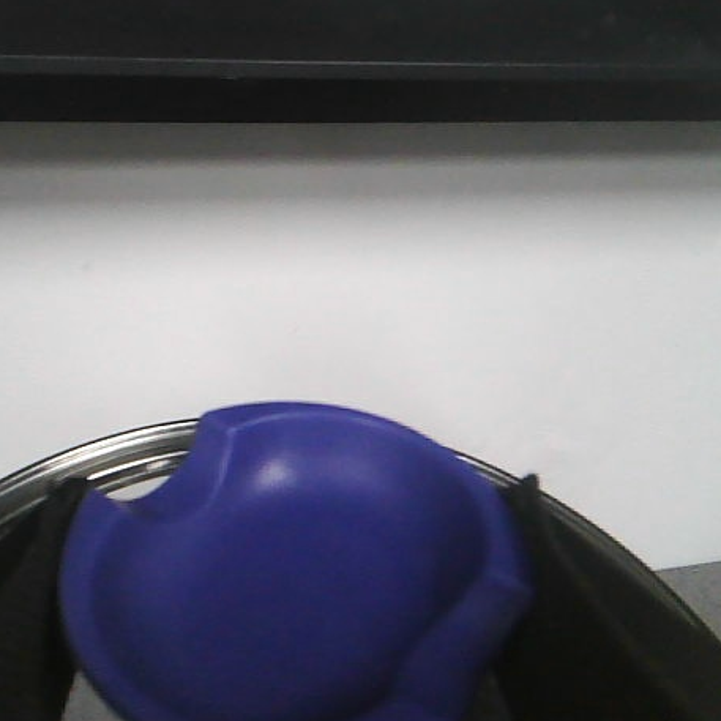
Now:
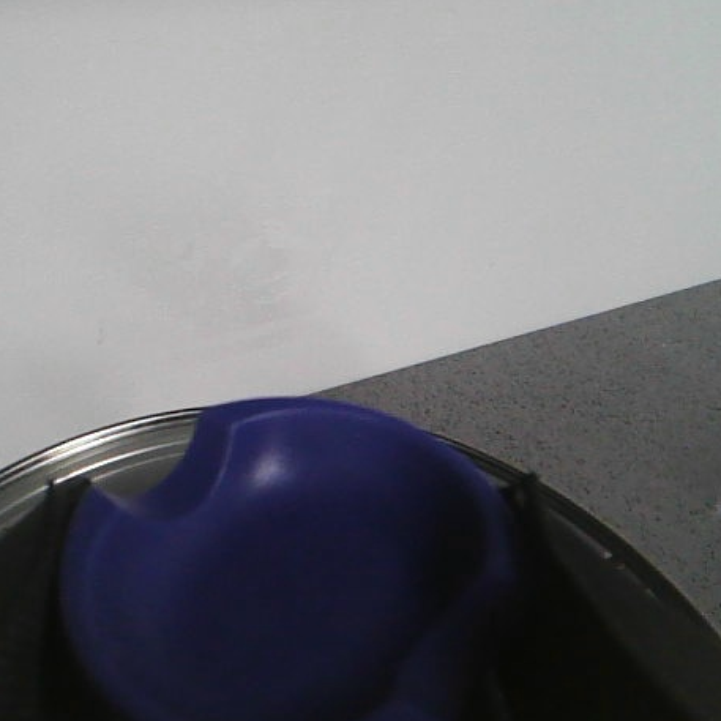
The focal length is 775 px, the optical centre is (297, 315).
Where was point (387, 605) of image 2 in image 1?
moved
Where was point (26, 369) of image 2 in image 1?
hidden
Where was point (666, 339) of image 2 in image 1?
out of view
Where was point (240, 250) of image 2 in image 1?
[522, 454]
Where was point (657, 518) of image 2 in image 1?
out of view
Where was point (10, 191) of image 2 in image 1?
[357, 395]
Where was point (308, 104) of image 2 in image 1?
[596, 341]
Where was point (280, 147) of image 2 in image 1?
[568, 373]
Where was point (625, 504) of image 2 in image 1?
out of view
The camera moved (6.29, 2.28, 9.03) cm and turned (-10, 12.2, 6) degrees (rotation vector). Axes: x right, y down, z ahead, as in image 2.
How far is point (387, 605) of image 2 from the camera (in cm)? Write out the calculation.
Match in image 1: it moved, so can't triangulate
Depth: about 10.3 cm
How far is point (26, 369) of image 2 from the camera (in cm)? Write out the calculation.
Match in image 1: hidden, so can't triangulate
Depth: about 36.9 cm
